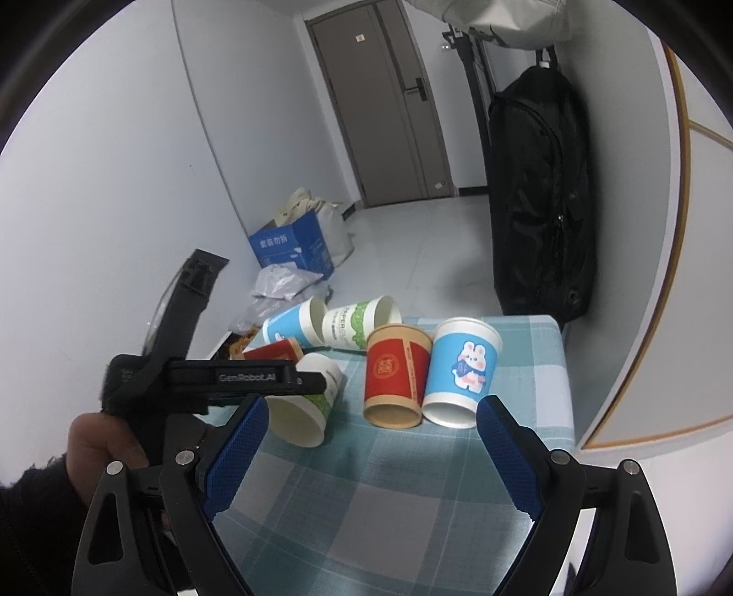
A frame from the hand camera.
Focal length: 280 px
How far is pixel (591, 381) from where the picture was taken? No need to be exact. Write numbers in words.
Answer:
thirty-six centimetres
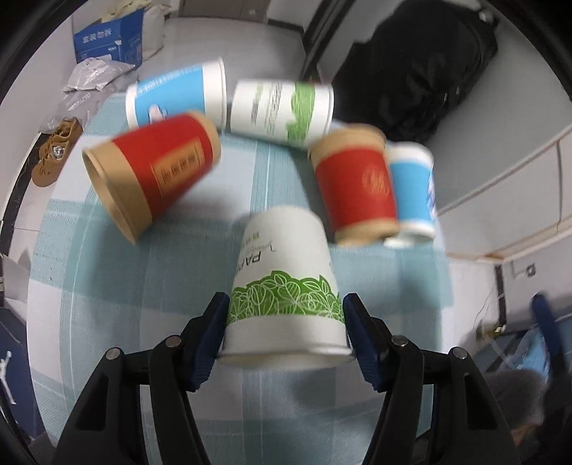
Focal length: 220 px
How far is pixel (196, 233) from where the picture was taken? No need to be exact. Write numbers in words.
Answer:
fifteen centimetres
